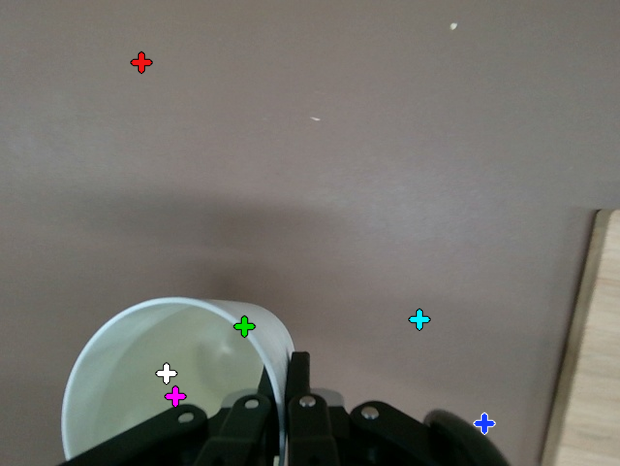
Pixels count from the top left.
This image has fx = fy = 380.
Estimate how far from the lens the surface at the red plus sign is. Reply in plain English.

About 29 cm.

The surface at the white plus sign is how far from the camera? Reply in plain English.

Its depth is about 18 cm.

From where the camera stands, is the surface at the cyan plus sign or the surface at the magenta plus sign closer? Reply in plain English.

The surface at the magenta plus sign is closer.

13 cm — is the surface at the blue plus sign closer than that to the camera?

No

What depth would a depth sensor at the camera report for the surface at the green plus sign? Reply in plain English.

It's about 13 cm away.

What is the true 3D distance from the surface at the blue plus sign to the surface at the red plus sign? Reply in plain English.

Roughly 40 cm.

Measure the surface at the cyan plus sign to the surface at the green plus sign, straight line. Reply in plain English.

It's about 20 cm.

